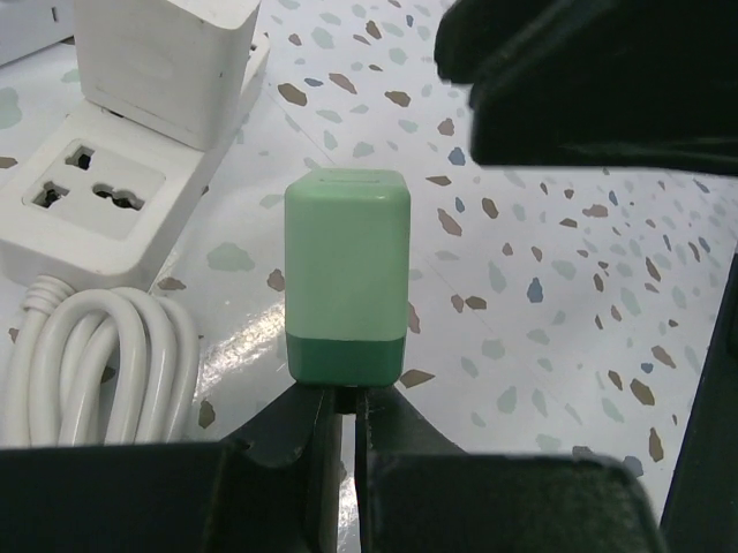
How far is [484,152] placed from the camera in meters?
0.064

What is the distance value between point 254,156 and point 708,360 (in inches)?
12.94

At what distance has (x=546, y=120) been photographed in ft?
0.199

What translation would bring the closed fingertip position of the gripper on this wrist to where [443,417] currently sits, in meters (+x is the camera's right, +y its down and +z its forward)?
(0.039, 0.039, 0.059)

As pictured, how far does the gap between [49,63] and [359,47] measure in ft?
0.612

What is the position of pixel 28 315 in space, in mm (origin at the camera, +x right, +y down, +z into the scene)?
(-114, 11, 146)

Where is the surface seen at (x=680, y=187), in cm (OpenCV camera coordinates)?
(28.8, -8.8, 42.1)

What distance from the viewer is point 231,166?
0.223 meters

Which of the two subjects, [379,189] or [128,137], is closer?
[379,189]

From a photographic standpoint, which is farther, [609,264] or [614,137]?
[609,264]

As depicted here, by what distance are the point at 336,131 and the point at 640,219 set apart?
261 mm

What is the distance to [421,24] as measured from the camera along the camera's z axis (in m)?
0.362

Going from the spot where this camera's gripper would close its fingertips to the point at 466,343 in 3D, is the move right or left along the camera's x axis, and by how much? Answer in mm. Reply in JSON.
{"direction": "right", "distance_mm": 55}

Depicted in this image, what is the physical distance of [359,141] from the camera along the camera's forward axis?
0.269 meters

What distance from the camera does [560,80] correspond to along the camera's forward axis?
5.7cm

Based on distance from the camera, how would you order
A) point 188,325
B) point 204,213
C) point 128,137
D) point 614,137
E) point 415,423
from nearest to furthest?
1. point 614,137
2. point 415,423
3. point 188,325
4. point 128,137
5. point 204,213

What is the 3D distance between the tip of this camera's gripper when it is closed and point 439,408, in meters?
0.079

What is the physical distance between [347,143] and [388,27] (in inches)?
5.45

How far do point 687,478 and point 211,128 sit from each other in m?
0.303

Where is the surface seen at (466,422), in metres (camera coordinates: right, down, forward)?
(0.042, 0.067, 0.211)

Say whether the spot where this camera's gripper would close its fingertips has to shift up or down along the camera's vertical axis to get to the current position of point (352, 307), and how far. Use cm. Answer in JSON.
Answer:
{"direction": "up", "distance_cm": 1.9}

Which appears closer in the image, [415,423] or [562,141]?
[562,141]

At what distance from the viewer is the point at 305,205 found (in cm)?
8.7

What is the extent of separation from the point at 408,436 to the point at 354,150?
214 millimetres

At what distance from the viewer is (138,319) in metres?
0.142

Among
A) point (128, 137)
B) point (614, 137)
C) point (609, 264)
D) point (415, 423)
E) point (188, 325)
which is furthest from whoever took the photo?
point (609, 264)

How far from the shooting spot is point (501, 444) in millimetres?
213
